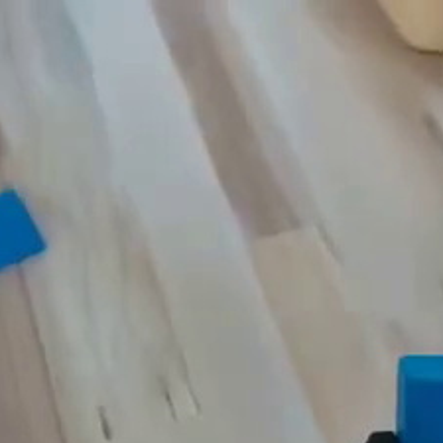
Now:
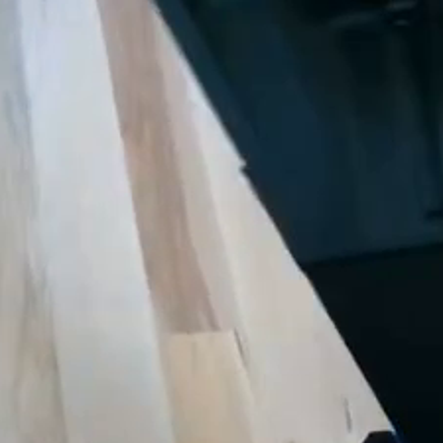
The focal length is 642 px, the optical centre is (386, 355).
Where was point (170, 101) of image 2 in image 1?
[214, 22]
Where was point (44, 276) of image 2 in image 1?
[131, 206]
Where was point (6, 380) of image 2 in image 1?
[116, 304]
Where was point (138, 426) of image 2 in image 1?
[243, 326]
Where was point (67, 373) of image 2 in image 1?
[169, 289]
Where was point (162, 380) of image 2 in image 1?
[257, 282]
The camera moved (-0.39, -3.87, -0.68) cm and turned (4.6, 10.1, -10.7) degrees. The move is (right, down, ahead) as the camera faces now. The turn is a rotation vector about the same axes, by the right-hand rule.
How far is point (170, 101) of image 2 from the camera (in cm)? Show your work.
In image 1: (214, 22)
Lens distortion: small
Without the rotation = (214, 22) rotated by (-4.6, -10.1, 10.7) degrees = (159, 32)
Parallax in y = 32 − 101 = -69 px
Pixels from centre = 32 − 355 = -323 px
Depth = (focal length × move down − pixels from centre × move ahead) / parallax = (642 × (-3.87) − (-323) × (-0.68)) / (-69) = (-2484.54 − 219.64) / (-69) = -2704.18 / (-69) = 39.2 cm
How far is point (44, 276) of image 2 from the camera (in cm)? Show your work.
In image 1: (131, 206)
Lens distortion: small
Without the rotation = (131, 206) rotated by (-4.6, -10.1, 10.7) degrees = (27, 190)
Parallax in y = 190 − 276 = -86 px
Pixels from centre = 190 − 355 = -165 px
Depth = (focal length × move down − pixels from centre × move ahead) / parallax = (642 × (-3.87) − (-165) × (-0.68)) / (-86) = (-2484.54 − 112.2) / (-86) = -2596.74 / (-86) = 30.2 cm
